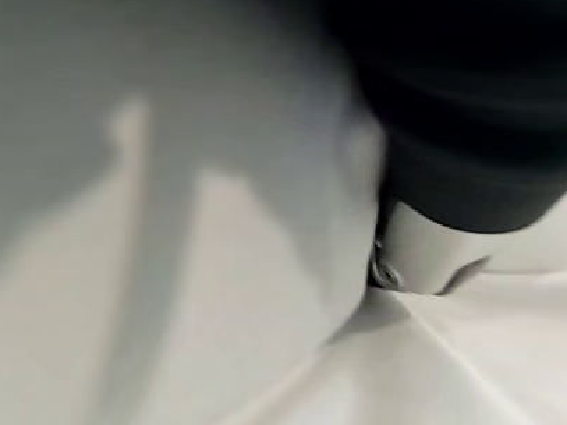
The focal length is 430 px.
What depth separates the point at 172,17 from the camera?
78 millimetres

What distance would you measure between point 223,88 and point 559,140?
73mm

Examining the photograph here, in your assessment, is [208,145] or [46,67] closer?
[46,67]

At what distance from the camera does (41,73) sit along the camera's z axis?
0.227 feet

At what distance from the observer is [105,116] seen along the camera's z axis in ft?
0.254

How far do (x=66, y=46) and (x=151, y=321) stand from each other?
6.0 cm

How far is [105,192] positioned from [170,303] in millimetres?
29

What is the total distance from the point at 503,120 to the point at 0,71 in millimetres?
96

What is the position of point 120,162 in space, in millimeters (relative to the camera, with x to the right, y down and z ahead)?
(-31, -9, 81)

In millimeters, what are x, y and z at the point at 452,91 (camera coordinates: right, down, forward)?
(33, -24, 86)

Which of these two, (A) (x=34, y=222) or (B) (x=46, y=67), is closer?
(B) (x=46, y=67)

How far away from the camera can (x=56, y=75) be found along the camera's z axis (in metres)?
0.070

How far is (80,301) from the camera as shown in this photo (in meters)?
0.099

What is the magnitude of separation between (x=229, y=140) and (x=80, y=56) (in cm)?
3.3

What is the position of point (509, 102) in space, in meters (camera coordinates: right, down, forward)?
(0.042, -0.021, 0.084)

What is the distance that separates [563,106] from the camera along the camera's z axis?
0.083 metres

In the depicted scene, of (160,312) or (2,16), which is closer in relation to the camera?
(2,16)

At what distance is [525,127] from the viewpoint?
3.69 inches

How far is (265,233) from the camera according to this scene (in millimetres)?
110

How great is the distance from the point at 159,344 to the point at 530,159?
0.341 feet

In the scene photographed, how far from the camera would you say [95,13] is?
0.233 ft
